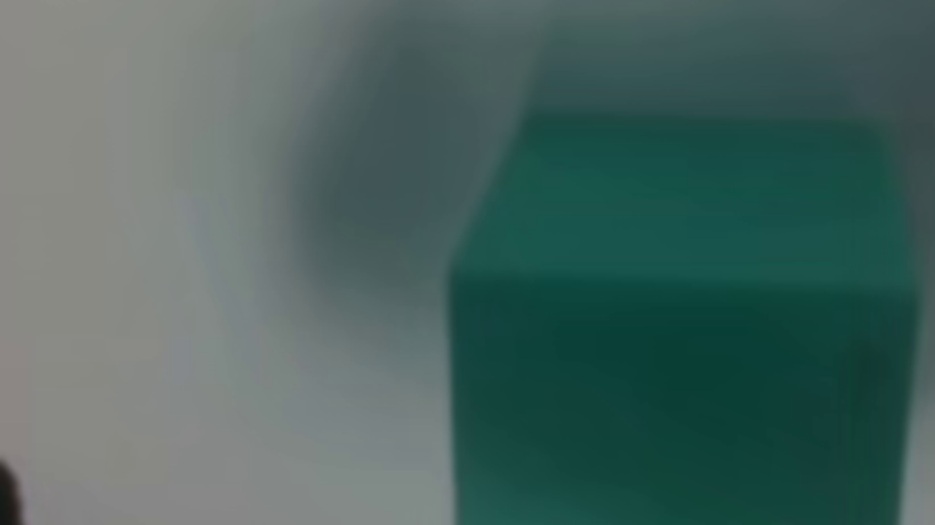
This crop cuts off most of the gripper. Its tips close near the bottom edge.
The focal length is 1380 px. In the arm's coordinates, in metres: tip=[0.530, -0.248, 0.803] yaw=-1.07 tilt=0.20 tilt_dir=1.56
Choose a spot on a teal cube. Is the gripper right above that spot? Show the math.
Teal cube: pixel (685, 294)
Going straight down, the gripper lands at: (581, 473)
Offset right in the image ≈ 0.009 m
Offset up in the image ≈ 0.018 m
Image right, in the arm's axes = (cos(yaw), sin(yaw)) = (cos(-1.07), sin(-1.07)) = (0.480, -0.877)
Image up, in the arm's axes = (-sin(yaw), cos(yaw)) = (0.877, 0.480)
Move = offset right · image right + offset up · image up = 0.009 · (0.480, -0.877) + 0.018 · (0.877, 0.480) = (0.020, 0.001) m
New position = tip + move = (0.530, -0.248) + (0.020, 0.001) = (0.550, -0.247) m
Distance to move = √(0.020² + 0.001²) = 0.02002 m
Lined up (within 0.02 m)? 0.02002 ≥ 0.02, so no
